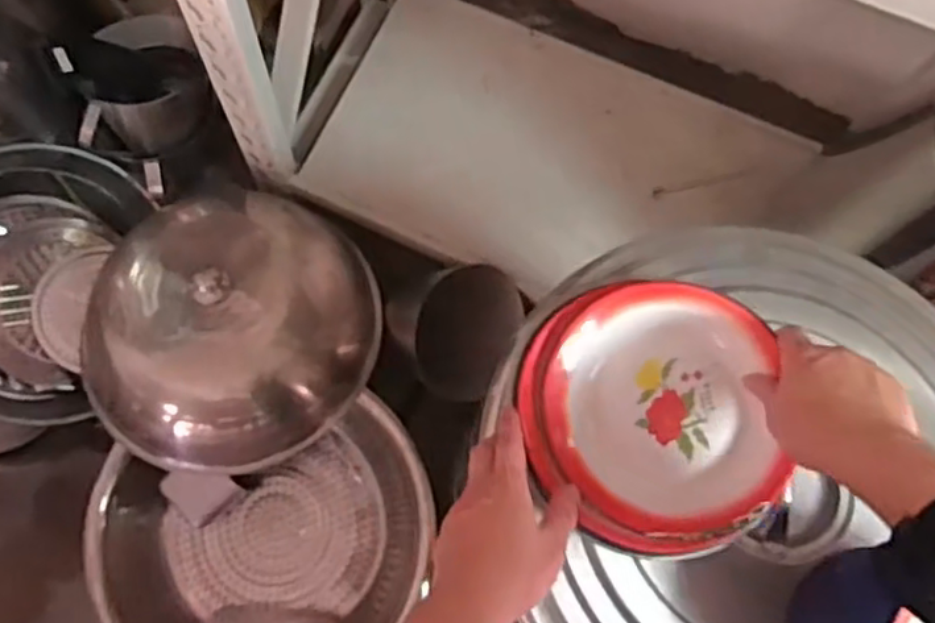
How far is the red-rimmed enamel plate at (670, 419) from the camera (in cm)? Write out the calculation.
Edge pixels: (527, 462), (793, 462)
Actual size ≈ 21.2 cm
Apparent size = 793 − 527 = 266 px
Focal length ≈ 810 px
Depth = focal length × actual size / apparent size = 810 × 21.2 / 266 = 64.6 cm
